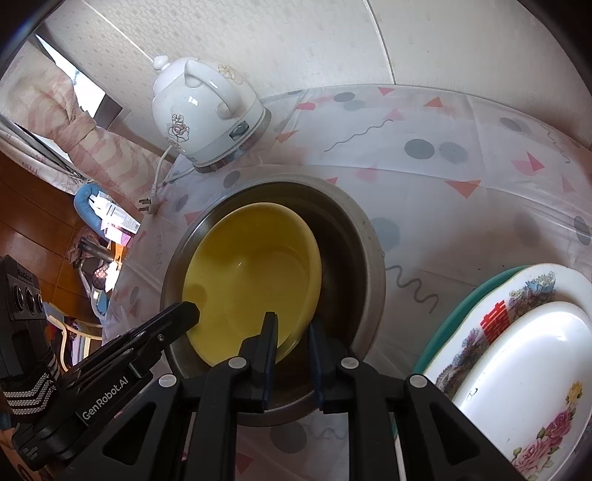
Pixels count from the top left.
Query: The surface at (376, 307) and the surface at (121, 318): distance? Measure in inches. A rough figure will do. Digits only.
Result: 15
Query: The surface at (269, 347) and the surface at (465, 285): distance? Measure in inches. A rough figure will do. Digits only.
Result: 5
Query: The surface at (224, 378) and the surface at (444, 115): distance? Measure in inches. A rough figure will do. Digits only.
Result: 12
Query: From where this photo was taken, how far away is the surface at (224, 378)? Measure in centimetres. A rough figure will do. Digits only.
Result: 7
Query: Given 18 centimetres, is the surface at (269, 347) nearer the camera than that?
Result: Yes.
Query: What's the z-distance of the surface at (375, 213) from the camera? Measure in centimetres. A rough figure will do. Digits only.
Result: 17
